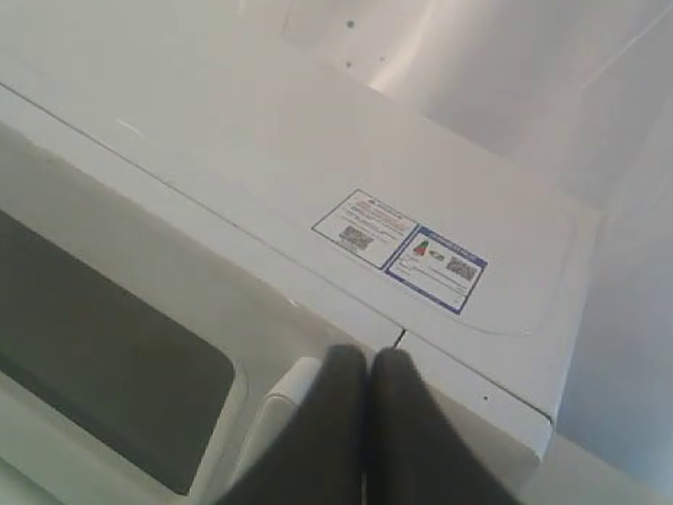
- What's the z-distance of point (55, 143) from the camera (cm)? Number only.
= 37.0
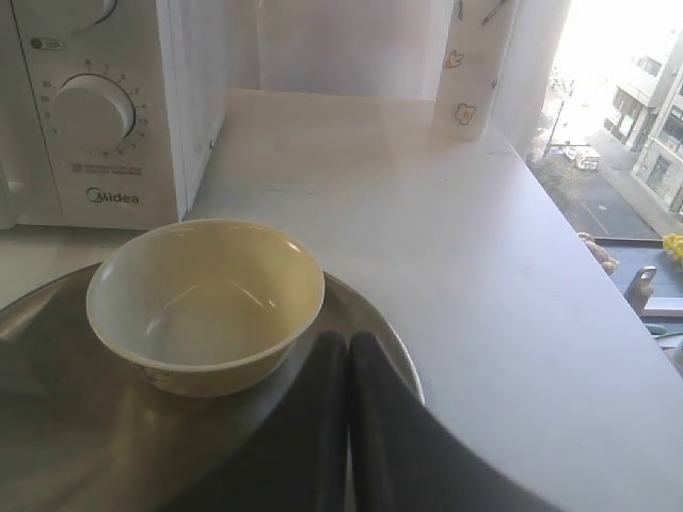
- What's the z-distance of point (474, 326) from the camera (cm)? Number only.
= 36.3
